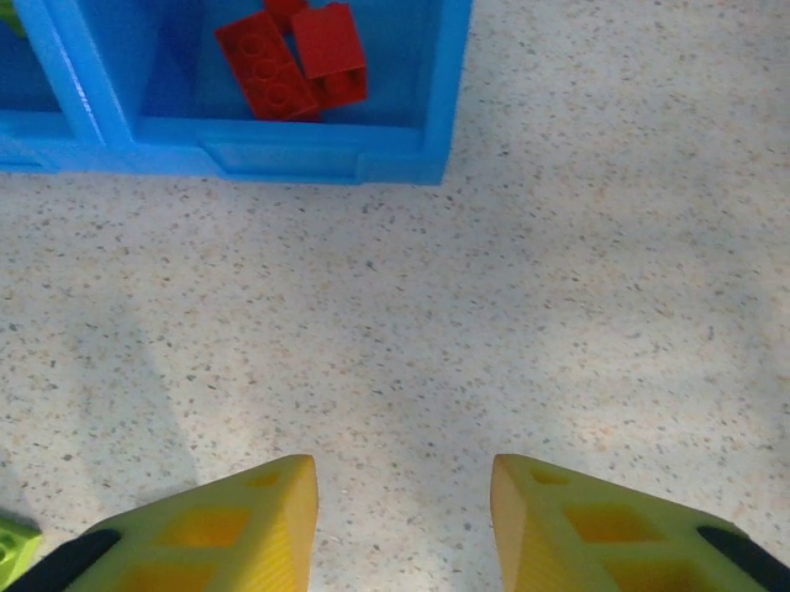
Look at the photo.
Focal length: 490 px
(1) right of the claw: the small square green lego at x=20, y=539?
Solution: No.
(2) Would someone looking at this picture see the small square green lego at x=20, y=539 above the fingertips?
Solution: No.
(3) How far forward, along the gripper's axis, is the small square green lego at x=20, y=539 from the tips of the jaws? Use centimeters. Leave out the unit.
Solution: 8.3
